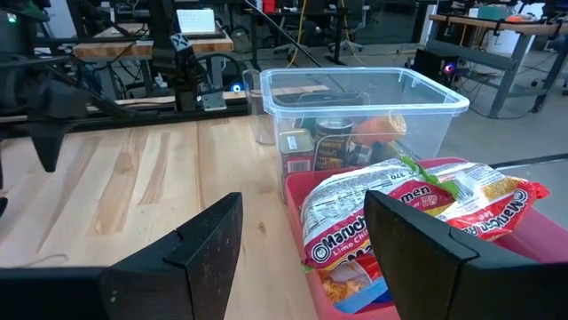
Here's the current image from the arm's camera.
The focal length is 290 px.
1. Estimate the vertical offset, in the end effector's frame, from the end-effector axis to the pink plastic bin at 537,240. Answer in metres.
The TCP, moving up or down in the end effector's frame to center on the pink plastic bin at 537,240, needs to go 0.139 m down.
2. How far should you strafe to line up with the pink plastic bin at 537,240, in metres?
For the pink plastic bin at 537,240: 0.272 m right.
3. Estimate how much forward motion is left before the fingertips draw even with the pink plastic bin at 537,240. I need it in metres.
0.173 m in the pointing direction.
